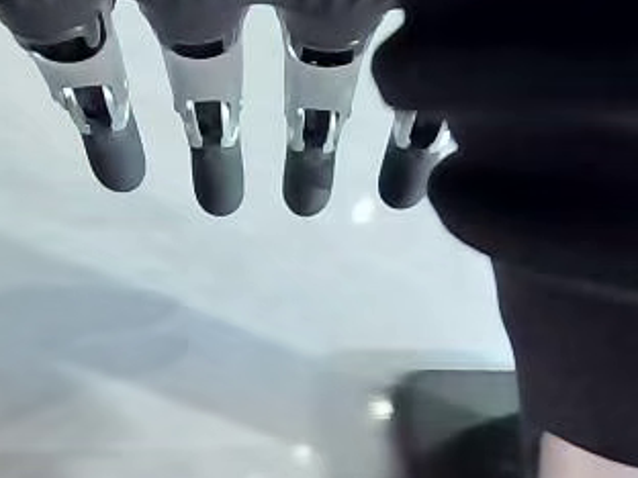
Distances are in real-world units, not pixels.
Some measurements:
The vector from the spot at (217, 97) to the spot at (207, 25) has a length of 4.6 cm.
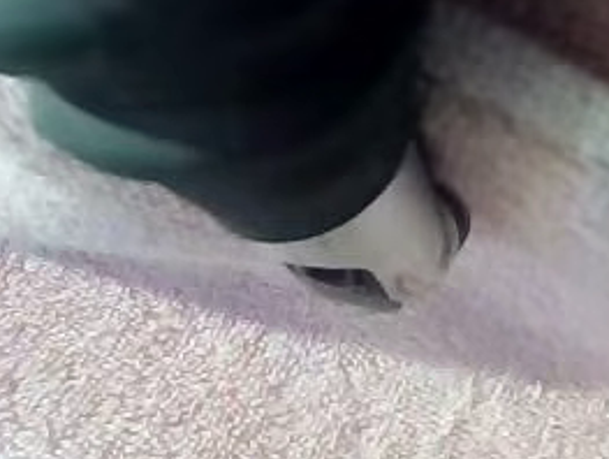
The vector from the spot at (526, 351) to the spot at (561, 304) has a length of 1.1 cm.
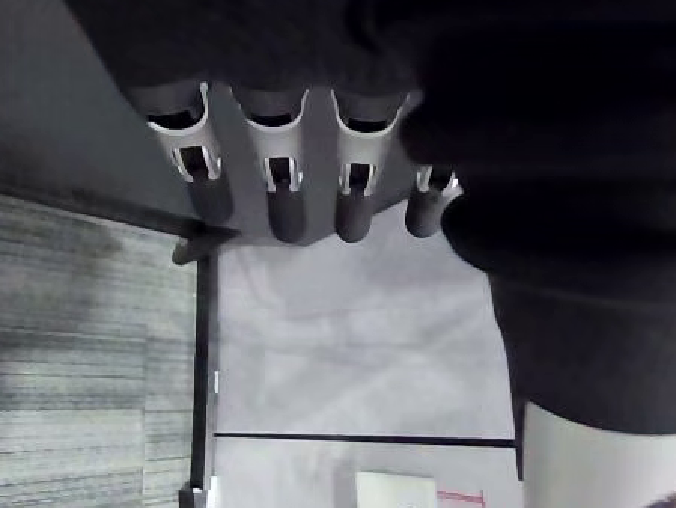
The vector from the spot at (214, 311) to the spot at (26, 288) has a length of 24.0 cm.
